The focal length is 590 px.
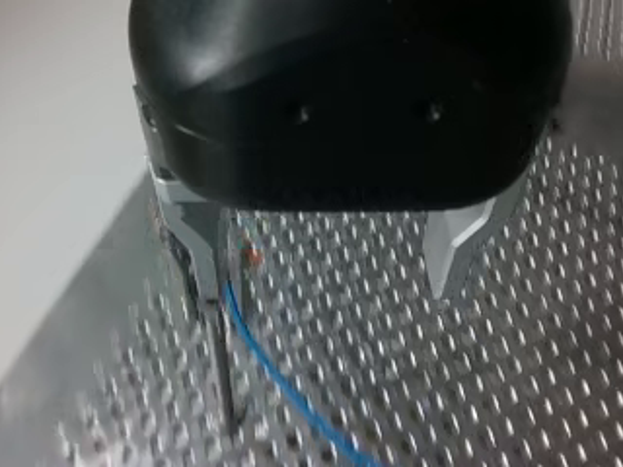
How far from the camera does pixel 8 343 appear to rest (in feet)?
1.17

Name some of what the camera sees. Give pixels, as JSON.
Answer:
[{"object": "blue cable", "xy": [287, 388]}, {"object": "thin post", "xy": [224, 364]}]

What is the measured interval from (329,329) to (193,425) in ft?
0.33

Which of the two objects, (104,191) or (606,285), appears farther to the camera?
(104,191)

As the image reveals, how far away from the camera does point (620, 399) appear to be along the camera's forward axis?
355mm

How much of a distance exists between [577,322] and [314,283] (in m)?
0.17

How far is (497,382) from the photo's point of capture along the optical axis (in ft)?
1.17

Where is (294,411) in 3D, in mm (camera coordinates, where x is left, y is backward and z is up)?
(10, -339, -103)

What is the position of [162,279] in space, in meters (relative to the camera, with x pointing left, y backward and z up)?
(0.098, -0.384, -0.030)

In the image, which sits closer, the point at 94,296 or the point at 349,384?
the point at 349,384

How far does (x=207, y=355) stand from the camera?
354mm

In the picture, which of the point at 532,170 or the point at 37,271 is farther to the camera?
the point at 532,170

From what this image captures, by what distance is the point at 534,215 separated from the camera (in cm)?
44.0

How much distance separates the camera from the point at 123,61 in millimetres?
542

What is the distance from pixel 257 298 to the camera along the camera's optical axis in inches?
14.93

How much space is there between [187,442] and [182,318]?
0.08 meters

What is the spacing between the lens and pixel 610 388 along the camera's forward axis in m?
0.36

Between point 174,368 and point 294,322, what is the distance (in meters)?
0.08
